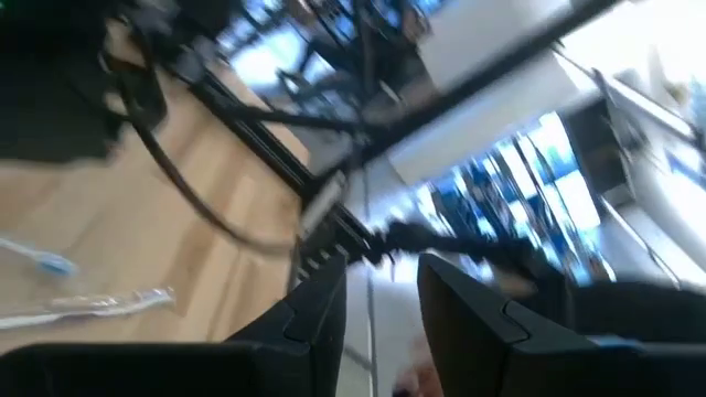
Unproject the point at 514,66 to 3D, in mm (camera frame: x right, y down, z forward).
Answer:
(262, -223, 585)

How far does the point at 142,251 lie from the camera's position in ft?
1.305

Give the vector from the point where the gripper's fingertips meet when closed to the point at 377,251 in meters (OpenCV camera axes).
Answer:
(0.044, 0.102, 0.759)

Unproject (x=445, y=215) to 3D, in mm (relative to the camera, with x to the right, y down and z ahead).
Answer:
(1225, 187, 4880)

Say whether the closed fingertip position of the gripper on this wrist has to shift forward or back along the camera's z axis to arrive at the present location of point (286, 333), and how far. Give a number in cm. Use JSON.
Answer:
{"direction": "back", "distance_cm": 5.0}

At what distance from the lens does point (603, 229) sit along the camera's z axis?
454.8 centimetres

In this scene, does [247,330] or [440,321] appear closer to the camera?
[247,330]

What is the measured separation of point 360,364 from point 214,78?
73.65 inches

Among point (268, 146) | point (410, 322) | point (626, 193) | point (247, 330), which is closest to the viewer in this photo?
point (247, 330)

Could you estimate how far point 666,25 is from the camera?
272.7 cm

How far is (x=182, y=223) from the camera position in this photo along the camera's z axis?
1.520 feet

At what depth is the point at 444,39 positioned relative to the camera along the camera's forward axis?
4154 mm

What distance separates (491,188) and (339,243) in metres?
4.276

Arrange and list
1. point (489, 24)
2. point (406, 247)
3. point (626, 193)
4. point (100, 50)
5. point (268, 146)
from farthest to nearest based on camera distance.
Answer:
point (626, 193) > point (489, 24) > point (406, 247) > point (268, 146) > point (100, 50)

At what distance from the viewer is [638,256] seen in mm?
4294

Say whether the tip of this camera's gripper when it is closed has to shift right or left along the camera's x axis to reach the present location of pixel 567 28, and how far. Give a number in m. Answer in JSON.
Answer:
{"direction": "right", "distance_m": 0.320}

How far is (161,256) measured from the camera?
1.357 ft

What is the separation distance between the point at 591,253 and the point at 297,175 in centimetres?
503.9

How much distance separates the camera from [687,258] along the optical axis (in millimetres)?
3990

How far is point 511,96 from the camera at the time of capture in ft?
13.946

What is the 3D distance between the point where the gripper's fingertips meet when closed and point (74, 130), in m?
0.194

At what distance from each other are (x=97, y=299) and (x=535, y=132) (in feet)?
16.019

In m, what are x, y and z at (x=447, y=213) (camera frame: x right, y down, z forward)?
(1.253, 0.156, 4.871)

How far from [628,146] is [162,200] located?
17.254ft

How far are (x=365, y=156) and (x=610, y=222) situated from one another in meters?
4.993

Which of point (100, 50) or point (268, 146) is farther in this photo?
point (268, 146)

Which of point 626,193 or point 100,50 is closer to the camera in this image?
point 100,50
